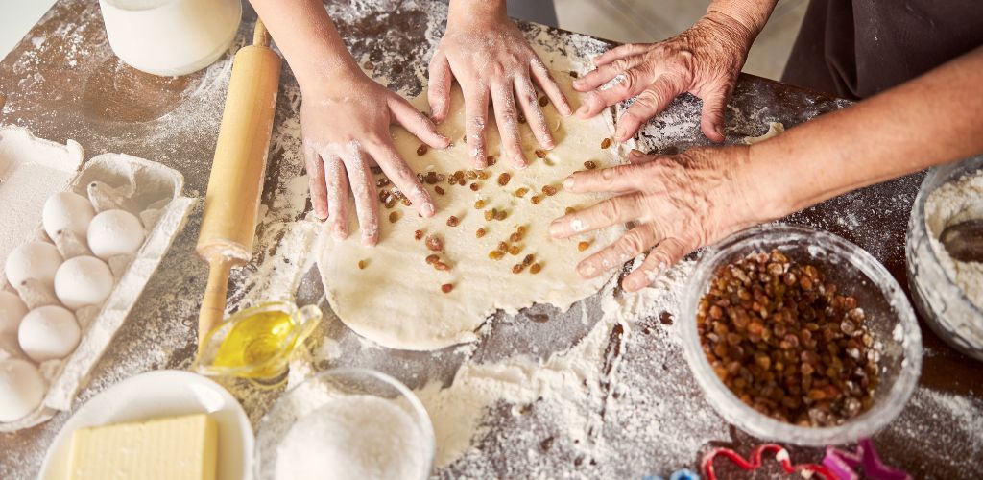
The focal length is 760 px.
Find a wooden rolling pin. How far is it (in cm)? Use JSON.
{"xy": [238, 170], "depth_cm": 75.6}
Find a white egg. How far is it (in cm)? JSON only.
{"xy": [48, 333], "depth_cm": 67.5}
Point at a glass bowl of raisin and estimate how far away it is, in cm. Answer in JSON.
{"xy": [801, 336], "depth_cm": 65.2}
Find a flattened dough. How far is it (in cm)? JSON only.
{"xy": [474, 276], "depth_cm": 73.6}
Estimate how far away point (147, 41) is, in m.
0.819
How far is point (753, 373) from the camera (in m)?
0.639
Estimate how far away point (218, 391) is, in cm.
66.7
